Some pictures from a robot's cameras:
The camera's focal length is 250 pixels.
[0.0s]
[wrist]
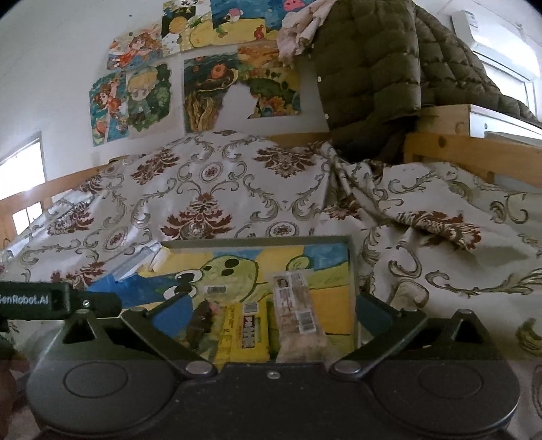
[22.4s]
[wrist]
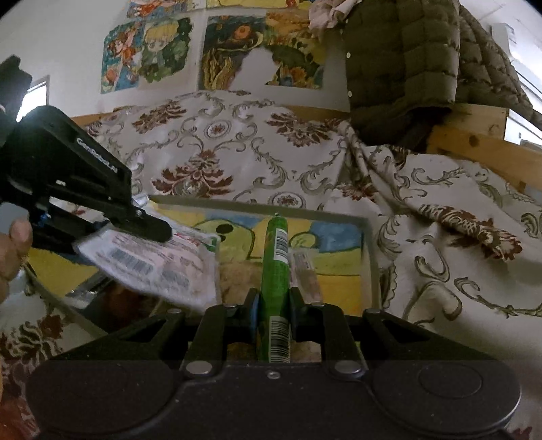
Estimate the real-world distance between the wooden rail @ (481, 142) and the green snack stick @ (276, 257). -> 45.8 centimetres
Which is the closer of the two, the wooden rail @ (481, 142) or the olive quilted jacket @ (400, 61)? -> the wooden rail
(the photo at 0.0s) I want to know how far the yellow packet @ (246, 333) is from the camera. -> 23.2 centimetres
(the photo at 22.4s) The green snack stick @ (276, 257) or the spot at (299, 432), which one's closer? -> the spot at (299, 432)
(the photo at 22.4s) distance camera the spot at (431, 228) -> 25.8 centimetres
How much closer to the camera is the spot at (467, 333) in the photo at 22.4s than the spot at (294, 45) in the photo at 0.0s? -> 64.8 centimetres
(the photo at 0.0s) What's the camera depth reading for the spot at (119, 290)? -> 33.4 centimetres
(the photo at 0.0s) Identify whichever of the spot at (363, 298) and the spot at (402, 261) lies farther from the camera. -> the spot at (402, 261)
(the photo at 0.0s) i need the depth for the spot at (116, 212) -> 56.2 centimetres
